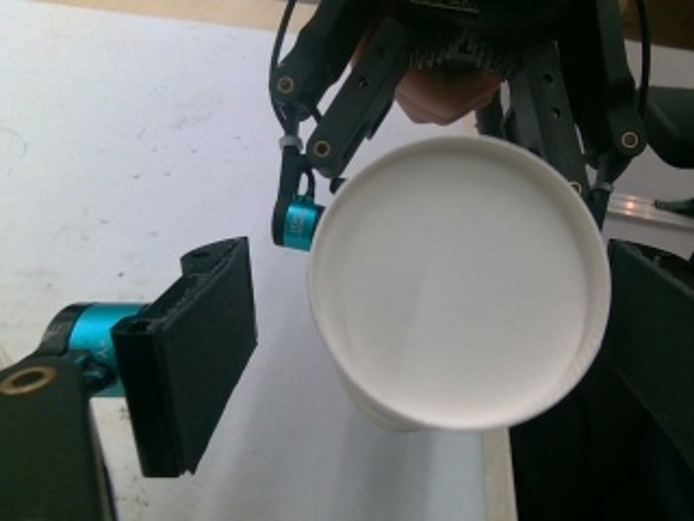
Looking through the camera, the surface at (224, 474) is about 20.5 cm away.
The direct distance between the surface at (653, 140) and the surface at (224, 474) works out to 34.9 cm.
distance from the surface at (324, 153) to the surface at (135, 409) is roughly 9.4 cm
